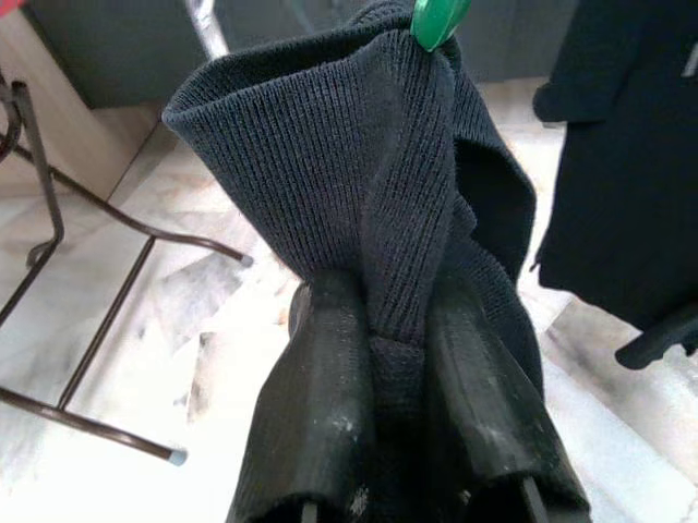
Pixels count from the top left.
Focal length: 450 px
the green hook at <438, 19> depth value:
3 in.
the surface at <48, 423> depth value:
34 in.
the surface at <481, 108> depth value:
4 in.
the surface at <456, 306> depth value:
3 in.
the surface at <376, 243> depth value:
3 in.
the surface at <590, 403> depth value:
30 in.
